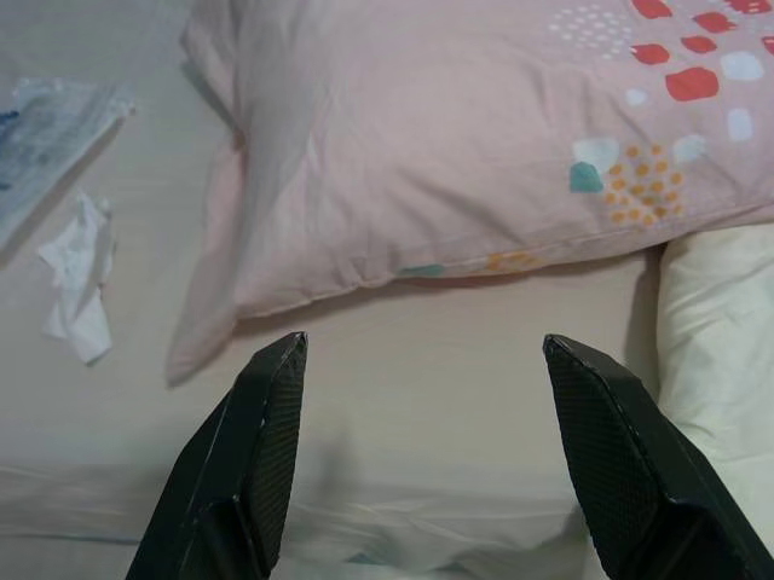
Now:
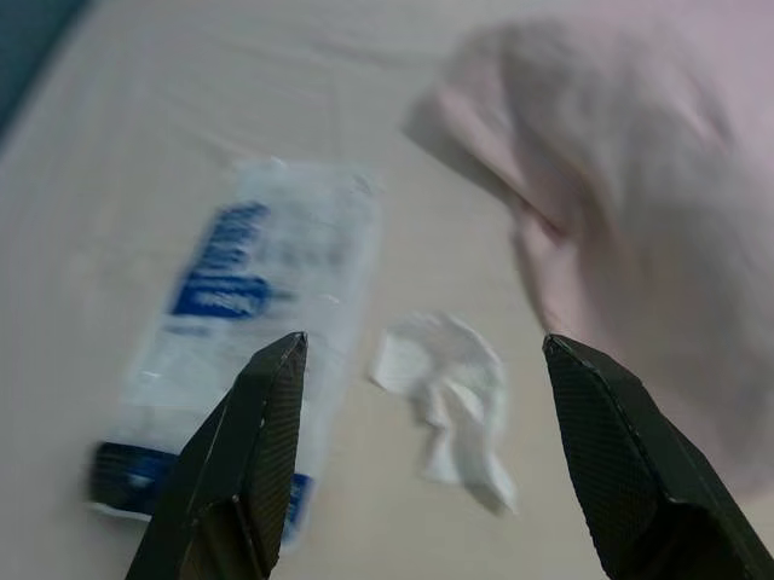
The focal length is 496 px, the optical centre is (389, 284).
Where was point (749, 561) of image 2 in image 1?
on the gripper
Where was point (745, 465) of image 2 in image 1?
[222, 309]
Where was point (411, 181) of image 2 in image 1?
[159, 104]
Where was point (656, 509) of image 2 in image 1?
on the gripper
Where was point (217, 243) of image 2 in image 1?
out of view
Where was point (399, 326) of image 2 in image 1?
[81, 215]
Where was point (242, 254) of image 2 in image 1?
out of view
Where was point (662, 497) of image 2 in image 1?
on the gripper
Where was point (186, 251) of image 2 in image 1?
out of view
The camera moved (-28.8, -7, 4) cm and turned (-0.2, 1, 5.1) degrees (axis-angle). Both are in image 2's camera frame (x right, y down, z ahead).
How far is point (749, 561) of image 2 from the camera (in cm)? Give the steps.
Same point in image 1: it moves with the camera, so can't triangulate
Depth by eye ≈ 6.1 cm
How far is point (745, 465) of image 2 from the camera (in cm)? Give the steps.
Same point in image 1: (222, 309)
Lens distortion: small
Corrected for the turn = (222, 309) rotated by (0.2, -1, -5.1) degrees = (215, 323)
Disparity in x = 215 − 745 = -530 px
Pixels from centre = 215 − 389 = -174 px
Depth = (focal length × move right − pixels from centre × move ahead) ÷ disparity = (496 × (-28.8) − (-174) × 4) ÷ (-530) = (-14284.8 − (-696)) ÷ (-530) = -13588.8 ÷ (-530) = 25.6 cm
